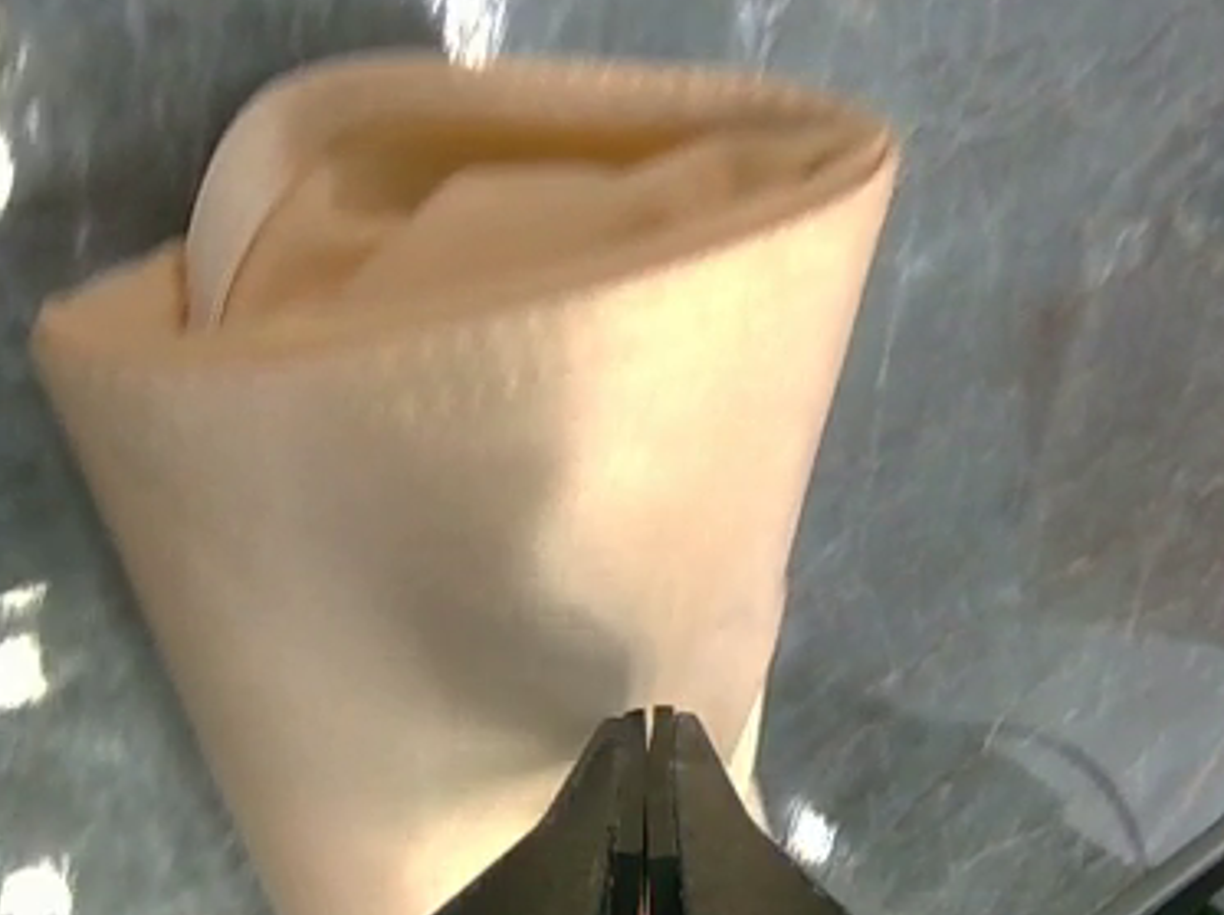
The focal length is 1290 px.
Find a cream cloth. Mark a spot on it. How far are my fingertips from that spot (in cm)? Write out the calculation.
Where the fingertips would meet: at (647, 743), depth ≈ 14.9 cm
Cream cloth: at (441, 437), depth ≈ 12.0 cm
Forward = object depth − fingertip depth = 12.0 − 14.9 = -2.9 cm
Right of the fingertips ≈ -1.9 cm
Down from the fingertips ≈ -3.2 cm
Distance = √(forward² + right² + down²) = √((-2.9)² + (-1.9)² + (-3.2)²) = 4.7 cm
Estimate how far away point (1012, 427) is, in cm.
27.1
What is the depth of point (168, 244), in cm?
13.2
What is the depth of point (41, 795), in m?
0.15
